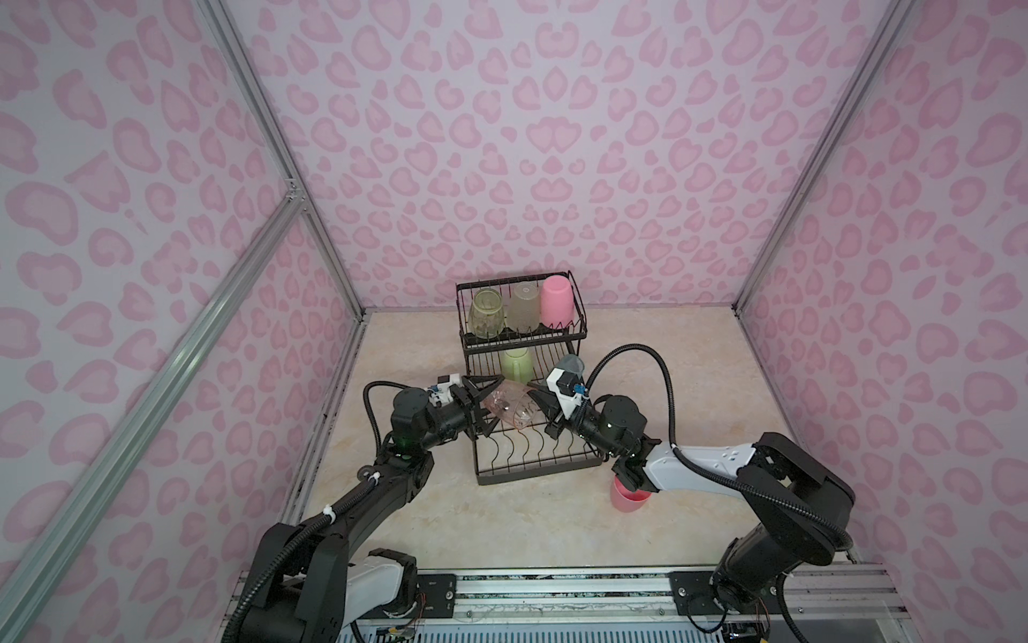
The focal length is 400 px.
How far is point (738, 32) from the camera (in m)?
0.751
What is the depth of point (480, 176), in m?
0.956
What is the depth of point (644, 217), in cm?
103.7
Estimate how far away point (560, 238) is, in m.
1.081
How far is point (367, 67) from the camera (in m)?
0.788
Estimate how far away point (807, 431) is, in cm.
99.5
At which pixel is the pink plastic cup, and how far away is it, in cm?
(557, 304), 87.8 cm
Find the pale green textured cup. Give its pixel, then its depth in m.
(522, 307), 0.872 m
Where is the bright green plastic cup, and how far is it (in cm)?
(487, 319), 84.7 cm
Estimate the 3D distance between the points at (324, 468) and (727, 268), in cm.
118.8
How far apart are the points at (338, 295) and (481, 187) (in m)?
0.540
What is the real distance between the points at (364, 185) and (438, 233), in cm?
20.7
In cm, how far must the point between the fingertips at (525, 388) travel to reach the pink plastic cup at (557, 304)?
21.3
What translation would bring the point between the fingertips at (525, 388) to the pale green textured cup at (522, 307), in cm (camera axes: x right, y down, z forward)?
-0.7, -16.5, 9.8
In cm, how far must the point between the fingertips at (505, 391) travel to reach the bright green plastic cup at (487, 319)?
16.1
